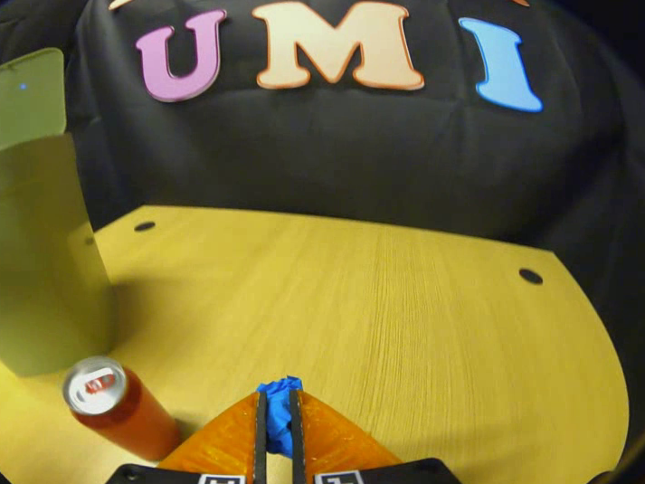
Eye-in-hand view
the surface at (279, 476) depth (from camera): 14.4cm
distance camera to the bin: 13.9cm
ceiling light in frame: no
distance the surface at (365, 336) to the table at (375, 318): 3.4cm
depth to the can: 11.2cm
